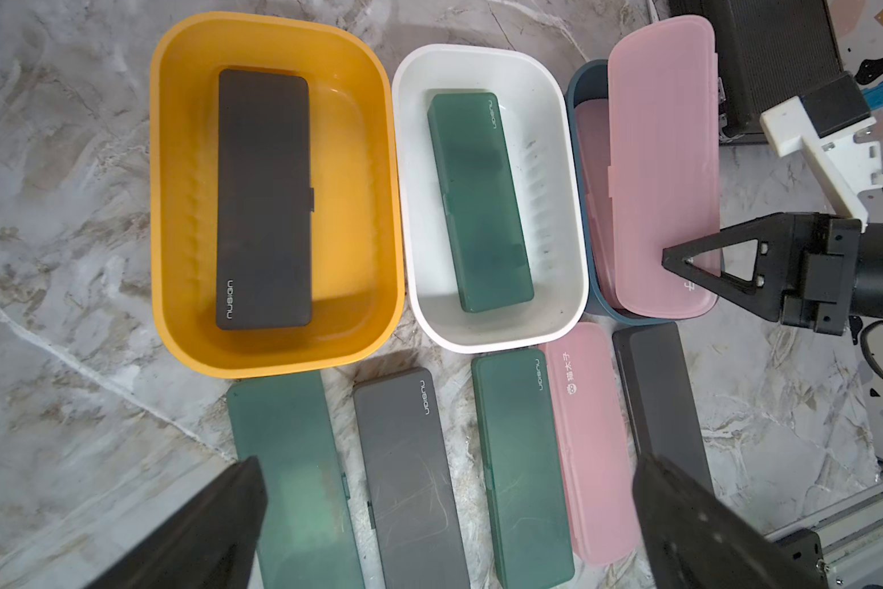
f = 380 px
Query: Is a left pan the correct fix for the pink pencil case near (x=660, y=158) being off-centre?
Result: no
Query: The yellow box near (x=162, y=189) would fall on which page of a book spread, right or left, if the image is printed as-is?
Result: left
